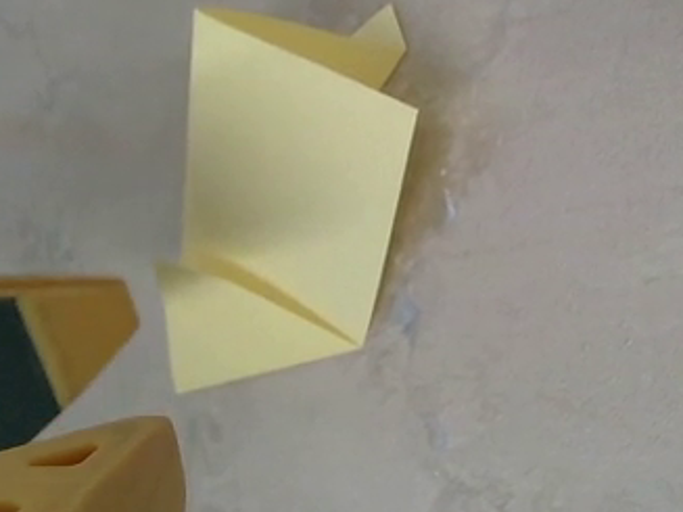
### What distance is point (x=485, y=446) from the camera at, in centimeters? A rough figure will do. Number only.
27

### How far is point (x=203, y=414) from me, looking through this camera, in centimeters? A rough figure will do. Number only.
41

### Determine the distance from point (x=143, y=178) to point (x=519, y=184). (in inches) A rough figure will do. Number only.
10

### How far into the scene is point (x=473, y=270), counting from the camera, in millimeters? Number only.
273

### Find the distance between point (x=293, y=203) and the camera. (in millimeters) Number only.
314

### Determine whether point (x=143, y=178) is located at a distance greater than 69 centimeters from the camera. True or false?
False.

